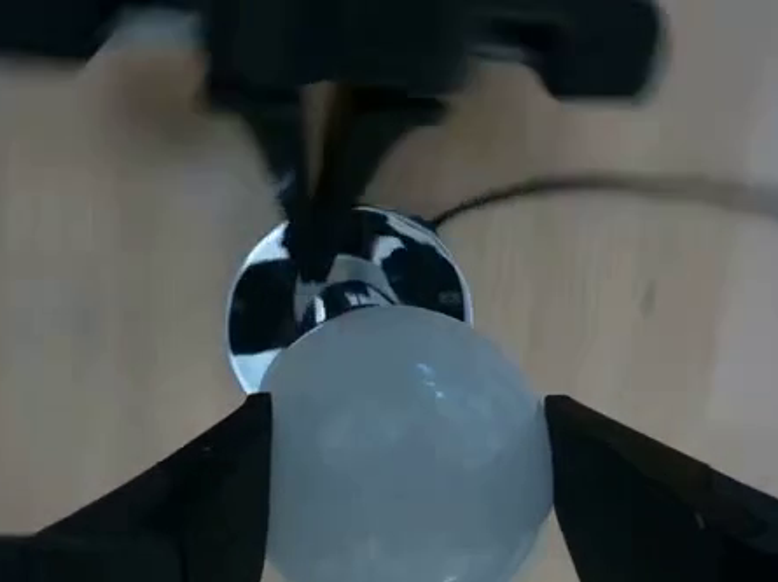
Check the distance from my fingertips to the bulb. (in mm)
17 mm

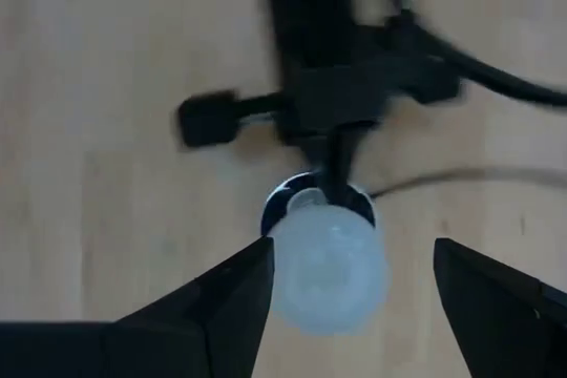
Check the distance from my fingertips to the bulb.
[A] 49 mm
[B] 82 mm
A

